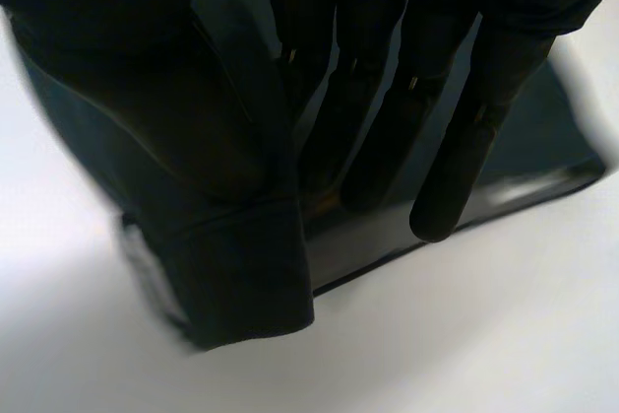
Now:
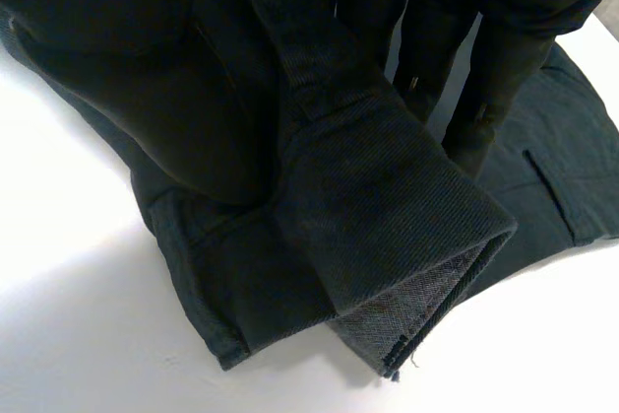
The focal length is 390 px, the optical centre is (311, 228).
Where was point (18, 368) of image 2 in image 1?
[41, 334]
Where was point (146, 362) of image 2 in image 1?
[128, 339]
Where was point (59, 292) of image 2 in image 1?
[71, 283]
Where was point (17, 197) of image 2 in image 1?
[46, 211]
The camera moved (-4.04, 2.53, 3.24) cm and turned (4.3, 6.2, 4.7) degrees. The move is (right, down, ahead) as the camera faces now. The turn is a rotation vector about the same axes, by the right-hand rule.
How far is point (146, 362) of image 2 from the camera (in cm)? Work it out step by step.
Match in image 1: (128, 339)
Lens distortion: small
Corrected for the turn = (128, 339) rotated by (-4.3, -6.2, -4.7) degrees = (80, 397)
Disparity in x = 80 - 146 = -66 px
Pixels from centre = 80 - 311 = -231 px
Depth = (focal length · move right - pixels from centre · move ahead) / disparity = (390 · (-4.04) - (-231) · 3.24) / (-66) = (-1575.6 - (-748.44)) / (-66) = -827.16 / (-66) = 12.5 cm
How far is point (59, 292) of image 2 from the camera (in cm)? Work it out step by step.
Match in image 1: (71, 283)
Lens distortion: small
Corrected for the turn = (71, 283) rotated by (-4.3, -6.2, -4.7) degrees = (11, 342)
Disparity in y = 342 - 292 = 50 px
Pixels from centre = 342 - 228 = 114 px
Depth = (focal length · move down - pixels from centre · move ahead) / disparity = (390 · 2.53 - 114 · 3.24) / 50 = (986.7 - 369.36) / 50 = 617.34 / 50 = 12.3 cm
